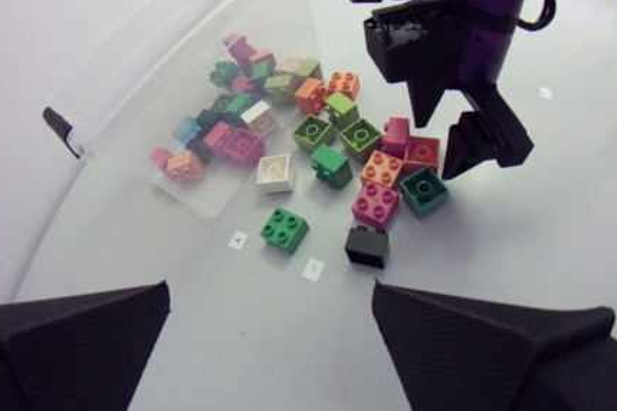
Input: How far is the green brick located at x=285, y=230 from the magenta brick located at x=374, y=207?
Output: approximately 0.079 meters
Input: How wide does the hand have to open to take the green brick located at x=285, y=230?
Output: approximately 0.035 meters
